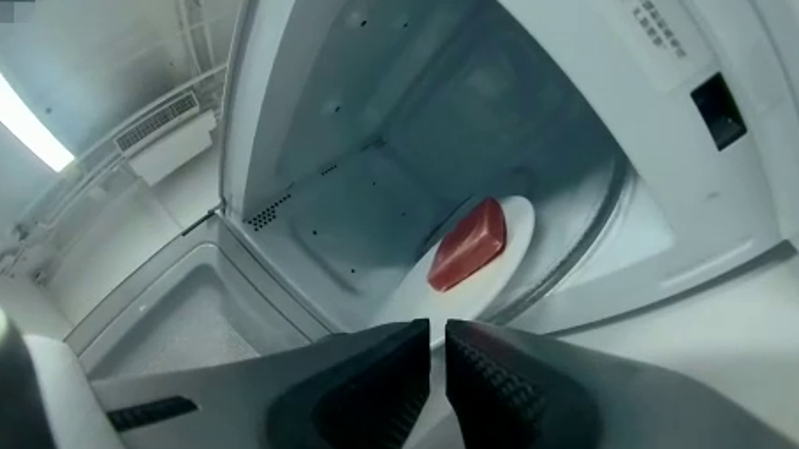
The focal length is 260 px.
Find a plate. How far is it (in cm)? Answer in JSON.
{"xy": [521, 233], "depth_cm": 15.0}
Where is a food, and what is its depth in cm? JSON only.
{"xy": [469, 247], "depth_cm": 16.5}
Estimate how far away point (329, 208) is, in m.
0.320
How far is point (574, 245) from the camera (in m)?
0.116
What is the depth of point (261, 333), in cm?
21.1
